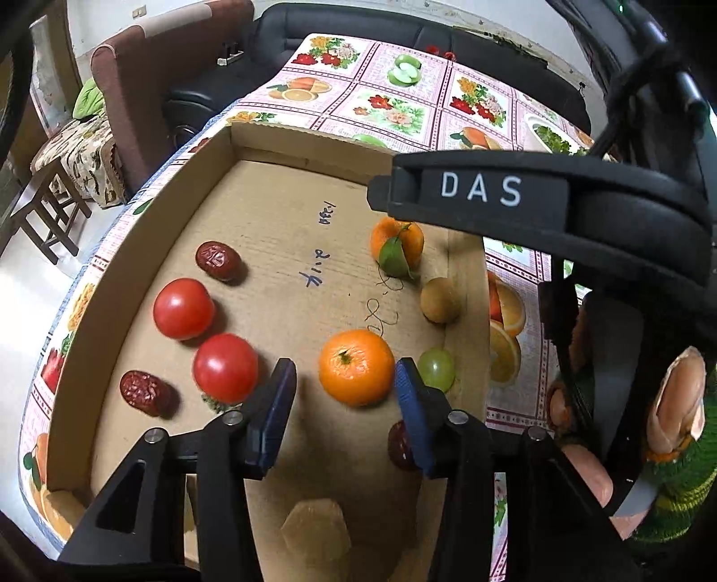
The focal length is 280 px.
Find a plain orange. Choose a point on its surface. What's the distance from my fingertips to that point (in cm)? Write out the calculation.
Where the fingertips would meet: pixel (344, 365), depth ≈ 13.1 cm
Plain orange: pixel (356, 366), depth ≈ 11.9 cm
Ahead = object depth - fingertip depth = 11.9 - 13.1 = -1.2 cm
Right of the fingertips ≈ 0.5 cm
Down from the fingertips ≈ -0.3 cm
Distance = √(ahead² + right² + down²) = √((-1.2)² + 0.5² + (-0.3)²) = 1.3 cm
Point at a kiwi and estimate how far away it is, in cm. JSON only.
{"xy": [439, 300], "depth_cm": 15.2}
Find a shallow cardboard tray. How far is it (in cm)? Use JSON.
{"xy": [148, 233], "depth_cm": 14.0}
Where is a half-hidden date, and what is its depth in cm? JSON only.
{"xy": [398, 445], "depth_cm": 11.3}
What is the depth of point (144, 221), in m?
0.14
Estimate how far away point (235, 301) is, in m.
0.15
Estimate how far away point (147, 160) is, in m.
0.90
